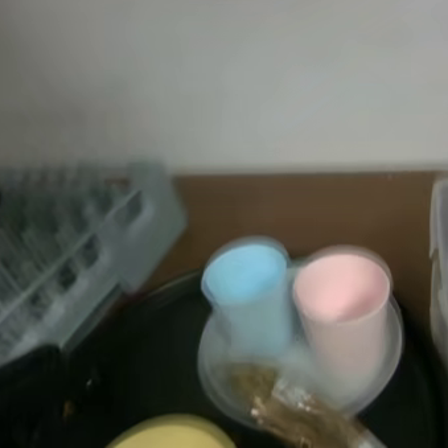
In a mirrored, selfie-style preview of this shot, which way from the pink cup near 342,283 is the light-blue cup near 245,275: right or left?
right

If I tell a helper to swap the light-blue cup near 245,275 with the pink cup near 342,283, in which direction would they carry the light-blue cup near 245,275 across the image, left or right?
right

